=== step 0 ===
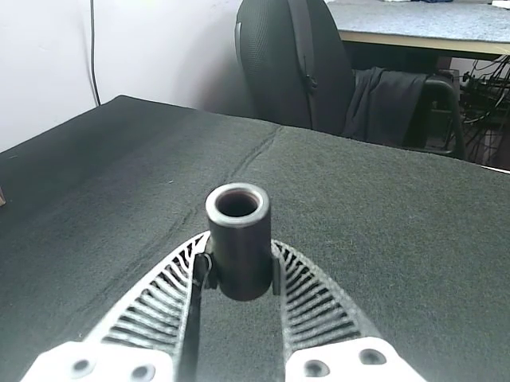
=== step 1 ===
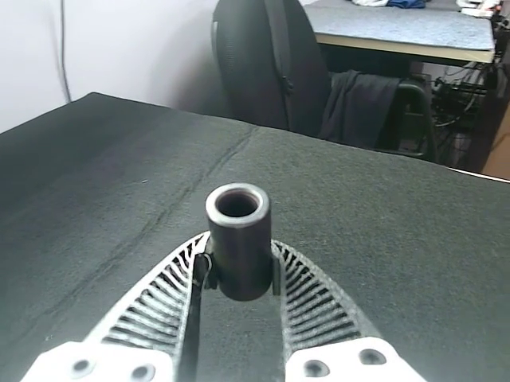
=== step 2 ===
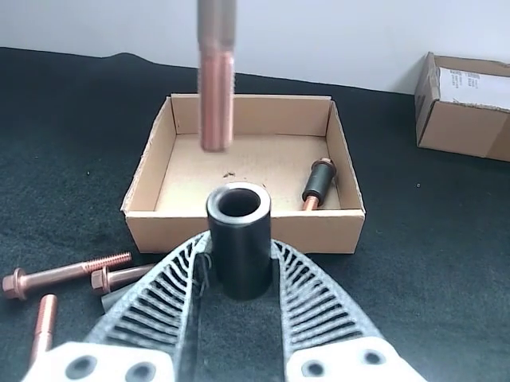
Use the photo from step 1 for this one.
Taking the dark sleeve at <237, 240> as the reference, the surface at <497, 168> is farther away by 97 centimetres.
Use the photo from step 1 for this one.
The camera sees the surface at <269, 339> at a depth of 23 centimetres.
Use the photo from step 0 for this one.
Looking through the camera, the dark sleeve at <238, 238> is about 11 centimetres away.
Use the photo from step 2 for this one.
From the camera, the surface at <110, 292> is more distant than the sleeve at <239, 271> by 12 centimetres.
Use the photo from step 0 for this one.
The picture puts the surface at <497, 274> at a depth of 27 centimetres.
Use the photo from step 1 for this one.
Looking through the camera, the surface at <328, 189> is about 36 centimetres away.
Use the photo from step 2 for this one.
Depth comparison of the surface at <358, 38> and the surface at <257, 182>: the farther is the surface at <358, 38>.
